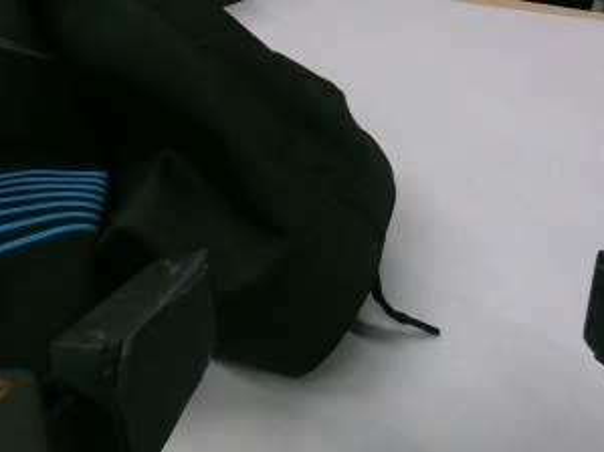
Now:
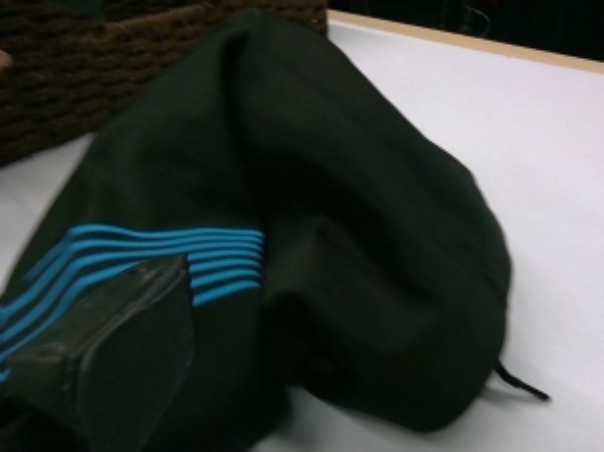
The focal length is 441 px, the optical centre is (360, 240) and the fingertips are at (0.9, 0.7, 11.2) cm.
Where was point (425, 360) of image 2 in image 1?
[276, 296]
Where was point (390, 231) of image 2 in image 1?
[233, 156]
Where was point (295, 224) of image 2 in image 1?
[142, 161]
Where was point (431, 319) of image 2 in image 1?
[280, 253]
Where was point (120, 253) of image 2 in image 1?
out of view
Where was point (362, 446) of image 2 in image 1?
[232, 396]
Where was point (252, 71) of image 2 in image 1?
out of view
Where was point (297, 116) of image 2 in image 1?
[122, 32]
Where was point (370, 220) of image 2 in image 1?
[211, 147]
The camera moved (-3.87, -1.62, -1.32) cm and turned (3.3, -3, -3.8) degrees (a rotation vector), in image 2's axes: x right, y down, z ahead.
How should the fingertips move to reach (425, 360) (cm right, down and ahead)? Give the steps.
In image 1: (276, 296)
Lens distortion: small
With the camera's turn undone = (276, 296) rotated by (-3.3, 3, 3.8) degrees = (295, 316)
Parallax in x = 295 − 425 = -130 px
Pixels from centre = 295 − 360 = -65 px
Depth = (focal length × move right − pixels from centre × move ahead) / parallax = (441 × (-3.87) − (-65) × (-1.32)) / (-130) = (-1706.67 − 85.8) / (-130) = -1792.47 / (-130) = 13.8 cm
Right of the camera = (x − centre x) × depth / focal length = (425 − 360) × 13.8 / 441 = 2.0 cm
Down from the camera = (y − centre y) × depth / focal length = (360 − 240) × 13.8 / 441 = 3.8 cm
From the fingertips = (right, down, depth) − fingertips = (2.0, 3.8, 13.8) − (0.9, 0.7, 11.2) = (1.1, 3.1, 2.6) cm
Is that point where the fingertips would close? no
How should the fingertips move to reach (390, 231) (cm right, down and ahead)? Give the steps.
In image 1: (233, 156)
Lens distortion: small
With the camera's turn undone = (233, 156) rotated by (-3.3, 3, 3.8) degrees = (264, 176)
Parallax in x = 264 − 390 = -126 px
Pixels from centre = 264 − 360 = -96 px
Depth = (focal length × move right − pixels from centre × move ahead) / parallax = (441 × (-3.87) − (-96) × (-1.32)) / (-126) = (-1706.67 − 126.72) / (-126) = -1833.39 / (-126) = 14.6 cm
Right of the camera = (x − centre x) × depth / focal length = (390 − 360) × 14.6 / 441 = 1.0 cm
Down from the camera = (y − centre y) × depth / focal length = (231 − 240) × 14.6 / 441 = -0.3 cm
From the fingertips = (right, down, depth) − fingertips = (1.0, -0.3, 14.6) − (0.9, 0.7, 11.2) = (0.1, -1.0, 3.4) cm
Is that point where the fingertips would close? no
